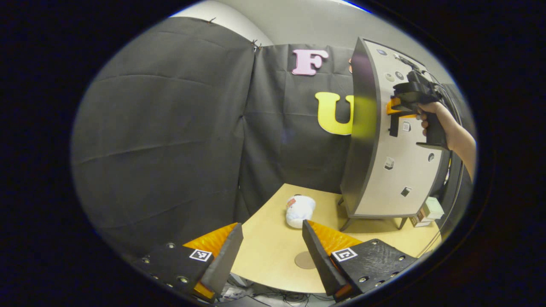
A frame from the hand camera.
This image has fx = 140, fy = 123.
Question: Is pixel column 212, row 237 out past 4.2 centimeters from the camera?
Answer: yes

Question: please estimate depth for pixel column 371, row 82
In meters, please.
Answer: 0.311 meters

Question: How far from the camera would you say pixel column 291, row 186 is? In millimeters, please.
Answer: 960 millimeters

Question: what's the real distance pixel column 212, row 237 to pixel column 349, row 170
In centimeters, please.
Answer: 65.3 centimeters

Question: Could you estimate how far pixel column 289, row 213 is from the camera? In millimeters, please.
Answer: 523 millimeters

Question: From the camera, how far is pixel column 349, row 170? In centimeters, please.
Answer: 58.5 centimeters

